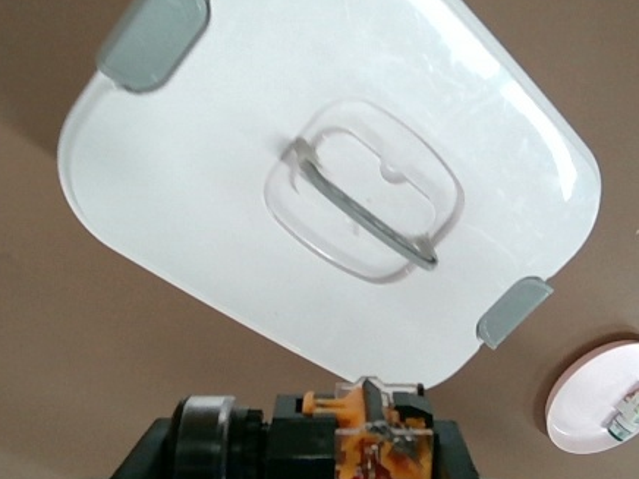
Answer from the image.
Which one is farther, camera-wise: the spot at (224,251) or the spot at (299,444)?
the spot at (224,251)

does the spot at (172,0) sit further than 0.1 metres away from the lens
yes

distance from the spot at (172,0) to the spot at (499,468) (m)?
0.707 metres

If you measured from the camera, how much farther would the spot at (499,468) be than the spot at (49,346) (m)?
0.222 metres

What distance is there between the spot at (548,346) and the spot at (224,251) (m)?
0.472 metres

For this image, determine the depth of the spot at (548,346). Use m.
0.666 metres

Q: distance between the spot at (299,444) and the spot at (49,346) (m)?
0.466 metres

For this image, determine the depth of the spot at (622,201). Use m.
0.592 metres

